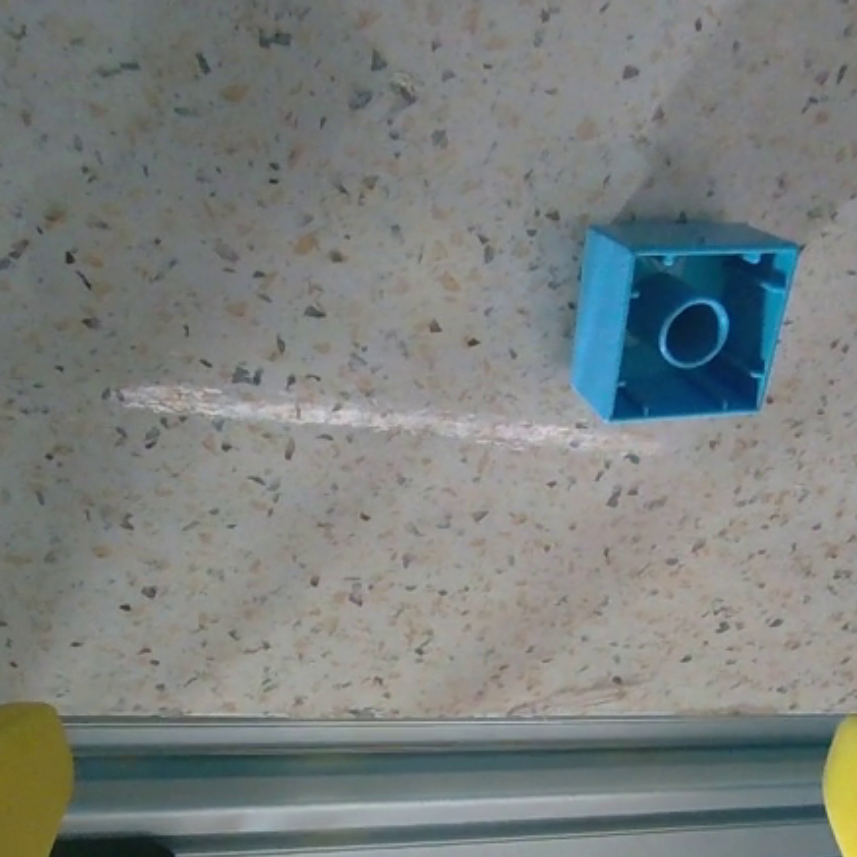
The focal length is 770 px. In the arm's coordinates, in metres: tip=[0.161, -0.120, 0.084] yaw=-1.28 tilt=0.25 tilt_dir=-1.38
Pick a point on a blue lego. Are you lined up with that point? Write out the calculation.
Blue lego: at (681, 299)
Going straight down, the gripper lands at: (355, 466)
Error right in the picture: about 0.055 m
Error up in the picture: about 0.038 m
Picture right, in the arm's axes = (cos(yaw), sin(yaw)) = (cos(-1.28), sin(-1.28)) = (0.287, -0.958)
Picture up, in the arm's axes = (-sin(yaw), cos(yaw)) = (0.958, 0.287)
Move = error right * picture right + error up * picture up = 0.055 * (0.287, -0.958) + 0.038 * (0.958, 0.287) = (0.052, -0.042) m
Goal = tip + move = (0.161, -0.120) + (0.052, -0.042) = (0.213, -0.162) m
Distance to move = sqrt(0.052^2 + (-0.042)^2) = 0.067 m
Lined up (within 0.02 m)? 0.067 >= 0.02, so no
